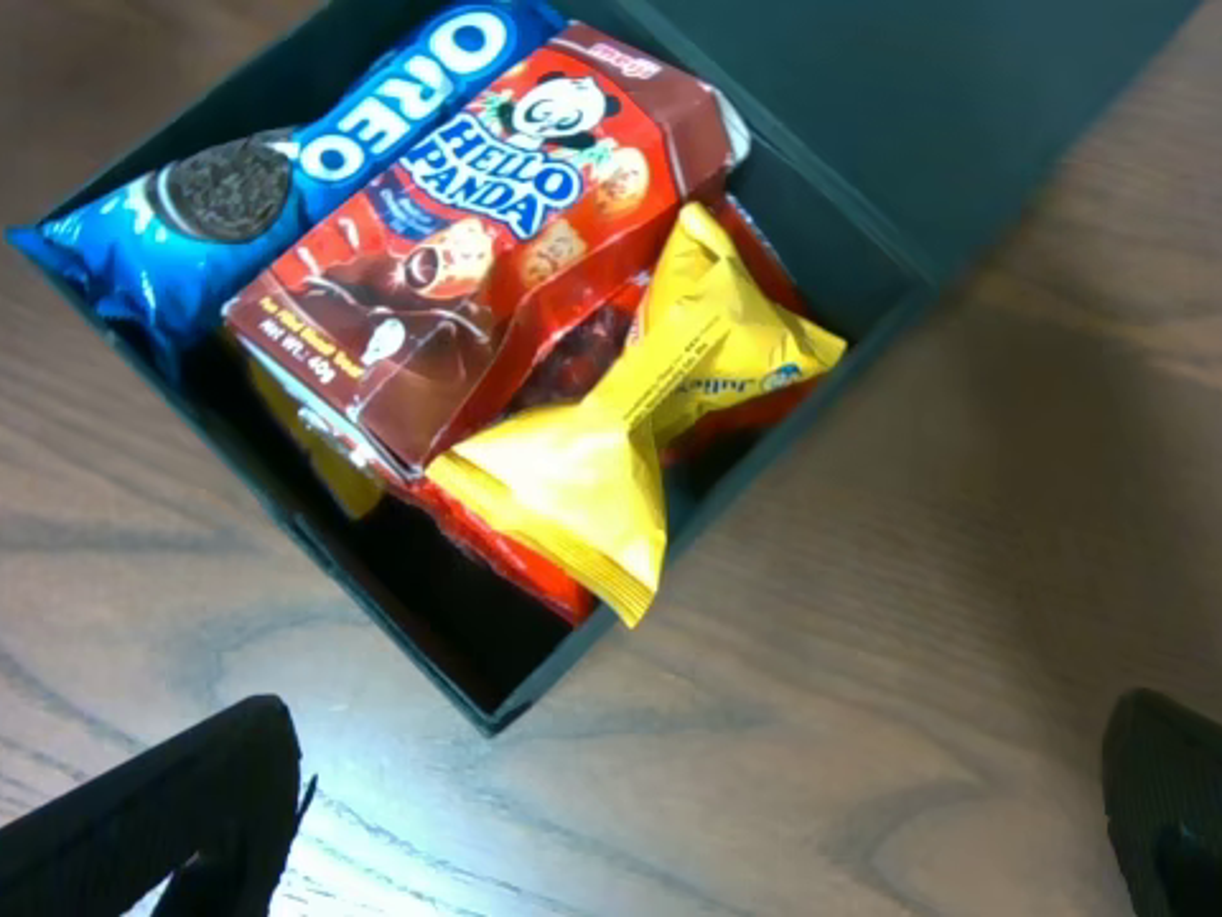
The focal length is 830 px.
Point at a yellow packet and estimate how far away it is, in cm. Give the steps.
Position in the image: (556, 472)
Edge pixels: (530, 548), (707, 299)
Size in pixels = √((707 - 530)² + (548 - 299)²) = 305 px
Real size ≈ 8.0 cm
Distance = focal length · real size / size in pixels = 830 · 8.0 / 305 = 21.8 cm
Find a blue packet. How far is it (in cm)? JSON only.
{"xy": [171, 240], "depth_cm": 22.1}
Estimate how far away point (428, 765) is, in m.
0.282
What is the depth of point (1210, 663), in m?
0.313
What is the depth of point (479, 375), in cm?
21.8
